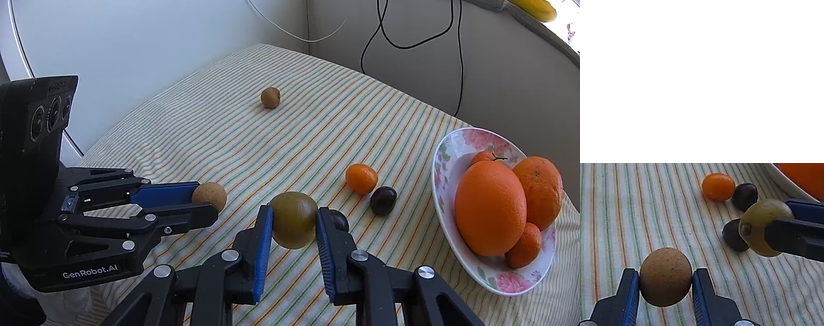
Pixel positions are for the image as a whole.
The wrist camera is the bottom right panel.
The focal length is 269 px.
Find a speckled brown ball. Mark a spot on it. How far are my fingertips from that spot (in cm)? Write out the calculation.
Where the fingertips would meet: at (666, 277), depth ≈ 13.1 cm
Speckled brown ball: at (666, 275), depth ≈ 11.7 cm
Ahead = object depth - fingertip depth = 11.7 - 13.1 = -1.4 cm
Right of the fingertips ≈ 0.0 cm
Down from the fingertips ≈ -0.4 cm
Straight-line distance = √(ahead² + right² + down²) = √((-1.4)² + 0.0² + (-0.4)²) = 1.5 cm
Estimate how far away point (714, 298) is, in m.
0.098
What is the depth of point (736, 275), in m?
0.177
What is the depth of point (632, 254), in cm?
16.6
